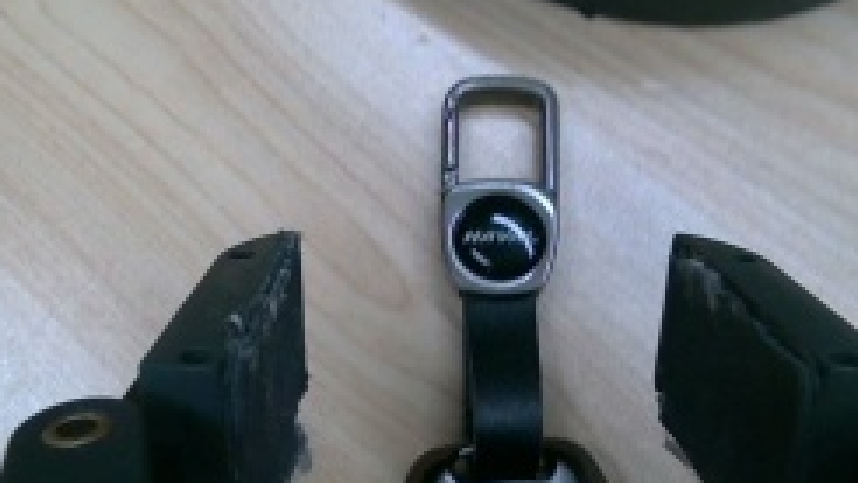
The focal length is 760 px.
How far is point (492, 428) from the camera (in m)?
0.118
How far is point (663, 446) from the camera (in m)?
0.130
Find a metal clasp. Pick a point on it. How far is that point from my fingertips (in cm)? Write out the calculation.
Where the fingertips would meet: pixel (482, 310), depth ≈ 11.2 cm
Metal clasp: pixel (499, 208), depth ≈ 13.2 cm
Forward = object depth − fingertip depth = 13.2 − 11.2 = 2.0 cm
Right of the fingertips ≈ 0.4 cm
Down from the fingertips ≈ -1.6 cm
Total distance = √(forward² + right² + down²) = √(2.0² + 0.4² + (-1.6)²) = 2.6 cm
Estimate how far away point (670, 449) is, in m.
0.130
